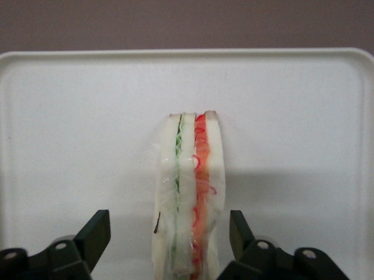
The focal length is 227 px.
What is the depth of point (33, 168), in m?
0.227
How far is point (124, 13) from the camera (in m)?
0.222
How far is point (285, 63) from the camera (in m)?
0.221
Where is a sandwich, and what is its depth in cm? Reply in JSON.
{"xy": [190, 192], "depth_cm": 16.3}
